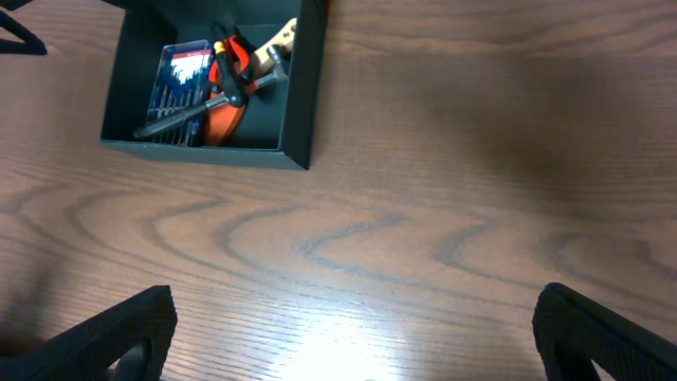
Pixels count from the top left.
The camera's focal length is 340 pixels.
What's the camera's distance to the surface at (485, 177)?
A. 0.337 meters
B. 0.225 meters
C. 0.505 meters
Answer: A
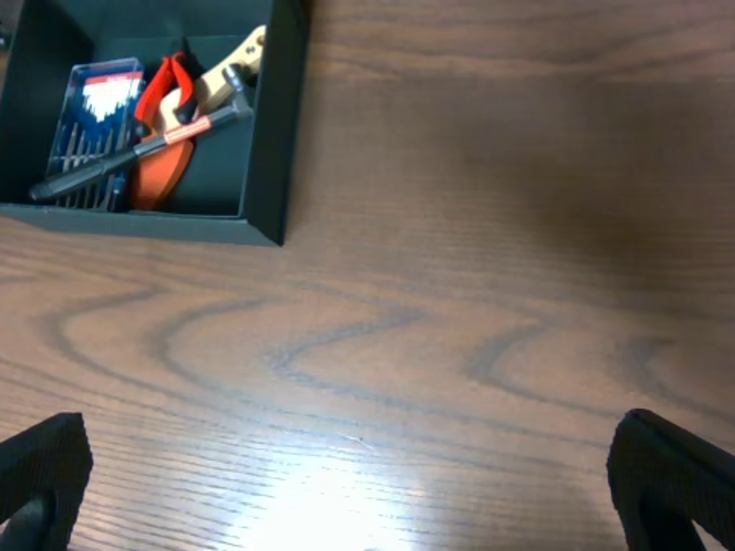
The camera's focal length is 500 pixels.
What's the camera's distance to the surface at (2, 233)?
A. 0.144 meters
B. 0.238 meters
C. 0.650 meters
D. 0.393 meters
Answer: D
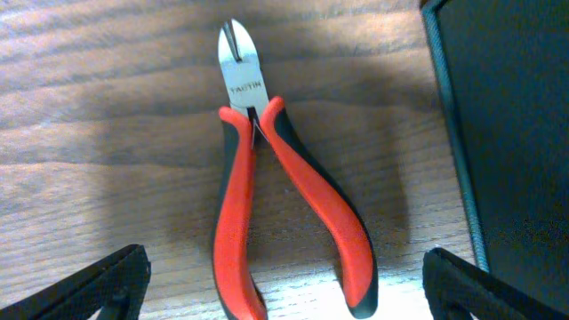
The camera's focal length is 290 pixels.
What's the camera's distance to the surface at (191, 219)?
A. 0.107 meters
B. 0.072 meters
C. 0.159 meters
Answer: A
